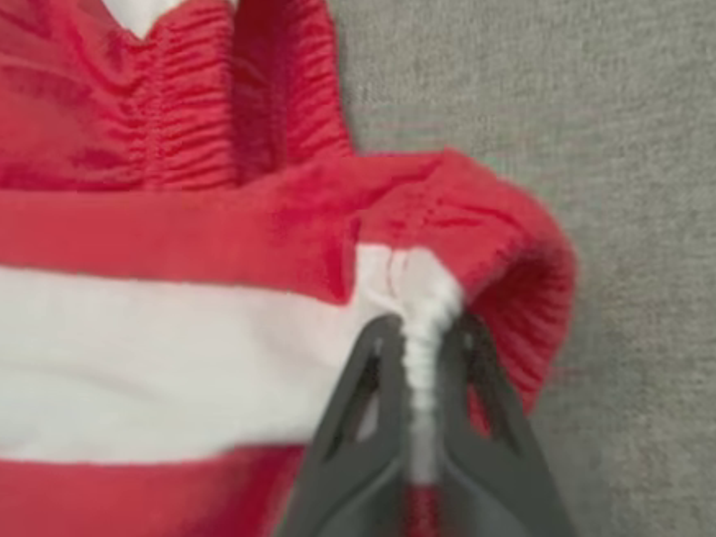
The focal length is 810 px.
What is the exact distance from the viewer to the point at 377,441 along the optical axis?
80 mm

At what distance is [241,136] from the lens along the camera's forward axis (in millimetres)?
157

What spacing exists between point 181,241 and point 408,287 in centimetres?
4.5

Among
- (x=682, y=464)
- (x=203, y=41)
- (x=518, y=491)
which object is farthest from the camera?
(x=203, y=41)

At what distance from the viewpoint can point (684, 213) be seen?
12.8cm

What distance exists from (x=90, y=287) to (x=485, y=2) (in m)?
0.098

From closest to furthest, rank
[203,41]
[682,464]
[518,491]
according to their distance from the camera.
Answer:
[518,491] → [682,464] → [203,41]

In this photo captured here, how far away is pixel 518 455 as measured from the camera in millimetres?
78

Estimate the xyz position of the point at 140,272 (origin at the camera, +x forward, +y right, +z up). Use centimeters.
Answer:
(12.9, -3.4, -0.1)

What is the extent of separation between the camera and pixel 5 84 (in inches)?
6.07

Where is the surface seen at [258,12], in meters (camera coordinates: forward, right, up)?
(0.170, -0.021, 0.054)

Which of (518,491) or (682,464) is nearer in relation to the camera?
(518,491)

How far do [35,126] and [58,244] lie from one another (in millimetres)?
30

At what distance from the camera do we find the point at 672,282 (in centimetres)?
12.4

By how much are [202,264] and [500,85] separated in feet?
0.230

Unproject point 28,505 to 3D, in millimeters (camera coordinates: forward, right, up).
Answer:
(128, -51, -37)

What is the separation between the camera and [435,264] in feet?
0.326

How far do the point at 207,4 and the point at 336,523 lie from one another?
0.119 metres

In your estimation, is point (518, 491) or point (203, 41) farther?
point (203, 41)

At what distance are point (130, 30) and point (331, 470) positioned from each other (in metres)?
0.123

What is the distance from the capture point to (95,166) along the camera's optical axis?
0.154 metres

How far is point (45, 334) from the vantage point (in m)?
0.133
